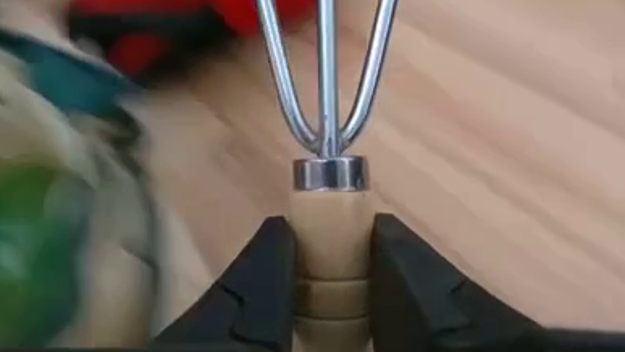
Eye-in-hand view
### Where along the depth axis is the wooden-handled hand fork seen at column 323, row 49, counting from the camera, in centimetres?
10.9 centimetres

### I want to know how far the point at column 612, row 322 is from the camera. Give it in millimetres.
219 millimetres

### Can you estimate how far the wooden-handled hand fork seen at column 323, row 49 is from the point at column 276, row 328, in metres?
0.064 metres

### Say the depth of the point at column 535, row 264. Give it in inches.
9.3 inches

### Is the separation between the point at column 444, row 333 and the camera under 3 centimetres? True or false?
false

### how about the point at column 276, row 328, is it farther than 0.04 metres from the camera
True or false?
true

